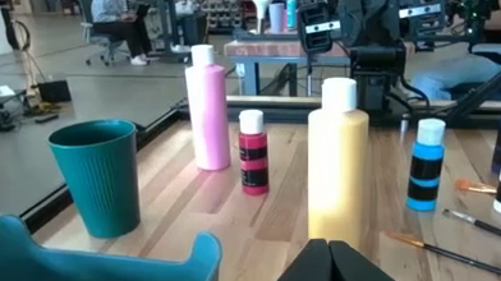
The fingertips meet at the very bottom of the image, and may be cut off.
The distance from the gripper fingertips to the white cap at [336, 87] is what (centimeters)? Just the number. 24.1
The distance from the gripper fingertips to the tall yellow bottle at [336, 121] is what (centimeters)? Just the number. 23.3
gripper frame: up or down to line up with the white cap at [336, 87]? up
